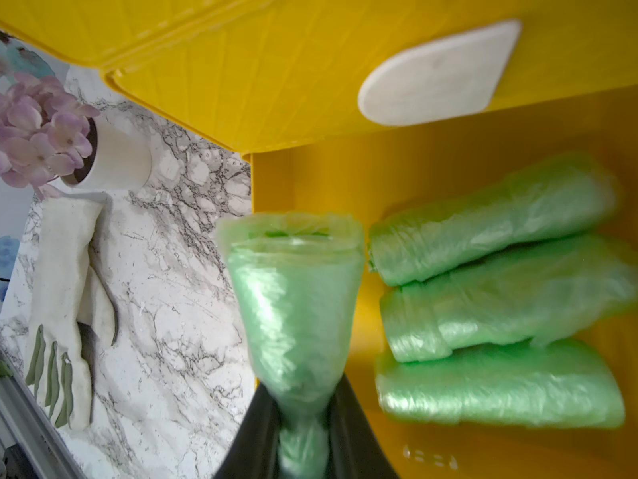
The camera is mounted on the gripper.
Looking through the camera, the white glove seen at column 64, row 290 is about 28cm away.
Compared with the spot at column 222, row 394, the spot at column 24, row 408 is farther from the lens by 12cm.
Of the spot at column 434, row 68 and the spot at column 117, row 447, nearest the camera position is the spot at column 434, row 68.
Going straight from the spot at column 117, row 392 to the white glove seen at column 64, row 290 covers 12cm.
In this photo, of the spot at column 23, row 341 and the spot at column 117, row 392, the more distant one is the spot at column 23, row 341.
The depth at the spot at column 32, row 167 is 18cm.
The 3D distance between the spot at column 32, row 167 and the spot at column 23, row 341 comes to 32cm.
